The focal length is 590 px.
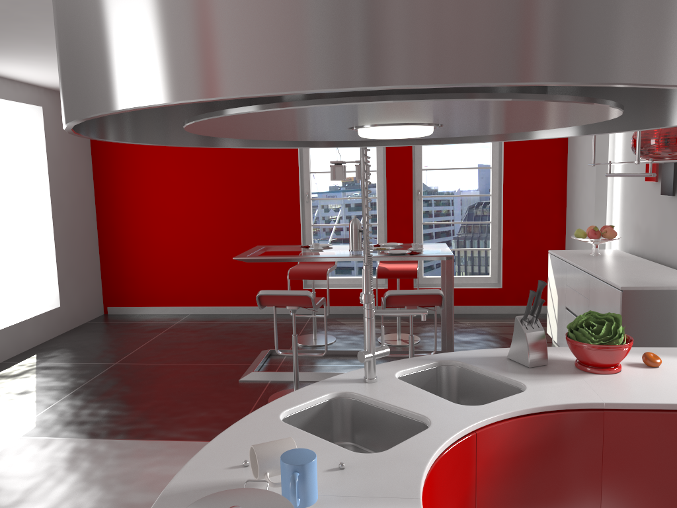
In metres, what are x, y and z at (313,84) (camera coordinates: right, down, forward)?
(-0.01, -0.09, 0.32)

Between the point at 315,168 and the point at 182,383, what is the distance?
314cm

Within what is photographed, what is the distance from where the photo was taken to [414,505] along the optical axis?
1300mm

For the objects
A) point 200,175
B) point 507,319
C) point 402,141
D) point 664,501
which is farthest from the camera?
point 200,175

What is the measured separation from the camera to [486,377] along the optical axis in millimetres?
2169

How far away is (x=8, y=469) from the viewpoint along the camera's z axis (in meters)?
3.34

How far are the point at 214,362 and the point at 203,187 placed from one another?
8.10 feet

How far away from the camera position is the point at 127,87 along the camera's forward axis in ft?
1.22

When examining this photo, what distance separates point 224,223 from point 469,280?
2.95 m

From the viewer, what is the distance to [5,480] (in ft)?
10.6

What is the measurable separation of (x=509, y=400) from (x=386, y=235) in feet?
16.6

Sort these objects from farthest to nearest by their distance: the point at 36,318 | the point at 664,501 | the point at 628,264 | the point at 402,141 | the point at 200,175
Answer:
the point at 200,175 > the point at 36,318 > the point at 628,264 > the point at 664,501 > the point at 402,141

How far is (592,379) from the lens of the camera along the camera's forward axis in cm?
205

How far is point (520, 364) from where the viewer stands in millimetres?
2232

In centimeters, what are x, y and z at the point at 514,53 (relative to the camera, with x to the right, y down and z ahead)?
(9, -10, 31)

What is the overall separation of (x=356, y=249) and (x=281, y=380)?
3.98 ft

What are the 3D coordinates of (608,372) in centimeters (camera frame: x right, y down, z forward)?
(96, 42, 209)

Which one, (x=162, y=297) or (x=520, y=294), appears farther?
(x=162, y=297)

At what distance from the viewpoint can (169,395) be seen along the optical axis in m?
4.44

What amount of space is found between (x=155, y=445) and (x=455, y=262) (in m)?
4.22

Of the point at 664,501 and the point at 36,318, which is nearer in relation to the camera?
the point at 664,501

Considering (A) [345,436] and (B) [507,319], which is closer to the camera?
(A) [345,436]

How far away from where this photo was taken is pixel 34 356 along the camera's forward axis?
5522 millimetres
